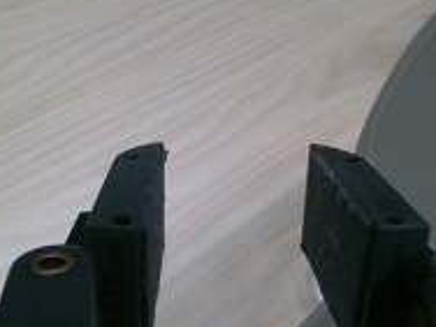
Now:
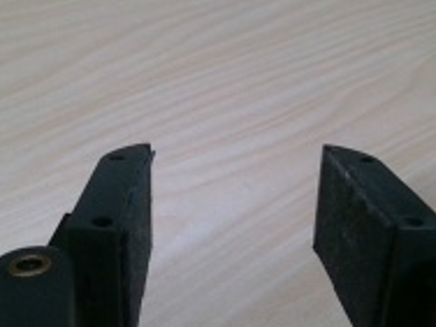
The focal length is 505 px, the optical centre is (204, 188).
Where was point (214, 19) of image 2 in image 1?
[96, 41]
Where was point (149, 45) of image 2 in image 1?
[29, 75]
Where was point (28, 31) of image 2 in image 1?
out of view
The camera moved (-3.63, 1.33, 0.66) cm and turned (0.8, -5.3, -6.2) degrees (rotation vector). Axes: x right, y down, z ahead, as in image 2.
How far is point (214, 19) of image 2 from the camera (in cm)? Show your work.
Same point in image 1: (96, 41)
Lens distortion: small
With the camera's turn undone = (96, 41) rotated by (-0.8, 5.3, 6.2) degrees = (160, 42)
Shift in x = 160 - 214 = -54 px
Pixels from centre = 160 - 204 = -44 px
Depth = (focal length * move right - pixels from centre * move ahead) / shift = (505 * (-3.63) - (-44) * 0.66) / (-54) = (-1833.15 - (-29.04)) / (-54) = -1804.11 / (-54) = 33.4 cm
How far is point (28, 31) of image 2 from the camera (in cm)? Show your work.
Same point in image 1: out of view, so can't triangulate
Estimated depth ≈ 29.1 cm
